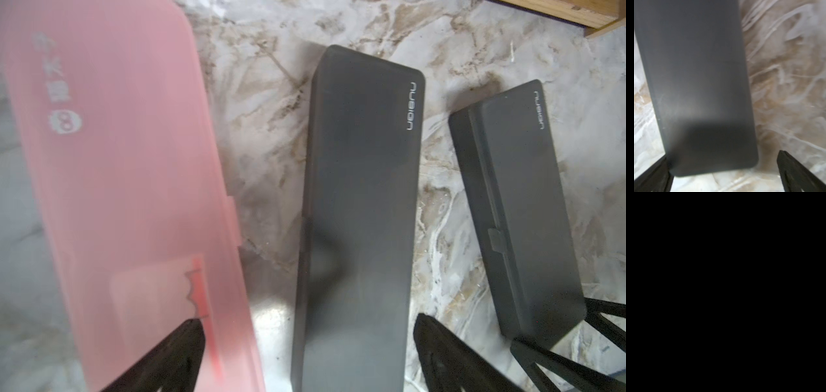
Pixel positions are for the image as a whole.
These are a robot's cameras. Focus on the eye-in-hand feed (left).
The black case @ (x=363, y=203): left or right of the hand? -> Right.
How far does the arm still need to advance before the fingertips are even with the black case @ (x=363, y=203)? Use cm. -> ~4.9 centimeters.
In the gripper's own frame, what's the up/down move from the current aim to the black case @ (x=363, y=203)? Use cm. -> 3.2 centimeters up.
